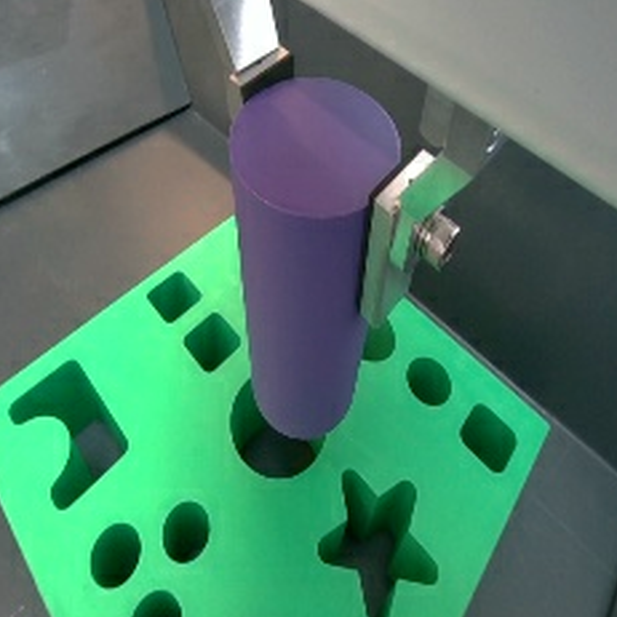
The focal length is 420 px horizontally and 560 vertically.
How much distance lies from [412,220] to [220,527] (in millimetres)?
146

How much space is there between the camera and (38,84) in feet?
1.289

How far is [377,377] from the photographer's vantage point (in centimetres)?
24.6

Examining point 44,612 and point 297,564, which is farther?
point 44,612

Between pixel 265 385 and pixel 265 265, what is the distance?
5.2 cm

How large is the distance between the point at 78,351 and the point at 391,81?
0.259 meters

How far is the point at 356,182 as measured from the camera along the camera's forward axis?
0.114m

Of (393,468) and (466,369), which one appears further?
(466,369)

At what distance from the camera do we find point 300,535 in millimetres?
196

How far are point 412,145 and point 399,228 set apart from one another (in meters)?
0.233

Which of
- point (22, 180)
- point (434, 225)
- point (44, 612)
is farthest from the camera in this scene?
point (22, 180)

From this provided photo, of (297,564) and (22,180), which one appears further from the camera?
(22,180)

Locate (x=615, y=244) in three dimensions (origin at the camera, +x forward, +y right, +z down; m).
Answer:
(0.253, 0.186, -0.029)

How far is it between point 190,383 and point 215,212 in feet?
0.606

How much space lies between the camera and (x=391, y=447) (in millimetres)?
224

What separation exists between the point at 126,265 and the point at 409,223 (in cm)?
29.8

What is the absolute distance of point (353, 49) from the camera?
1.089 ft

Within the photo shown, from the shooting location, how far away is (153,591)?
179 millimetres

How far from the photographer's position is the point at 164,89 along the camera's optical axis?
460 mm

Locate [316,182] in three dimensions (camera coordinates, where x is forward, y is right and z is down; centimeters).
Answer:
(11.3, 0.2, -2.5)

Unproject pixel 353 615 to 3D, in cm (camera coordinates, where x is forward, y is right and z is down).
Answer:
(18.0, 2.0, 10.1)

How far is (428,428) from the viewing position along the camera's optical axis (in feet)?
0.760

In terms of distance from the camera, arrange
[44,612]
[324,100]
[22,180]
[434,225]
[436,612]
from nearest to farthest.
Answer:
[434,225] → [324,100] → [436,612] → [44,612] → [22,180]
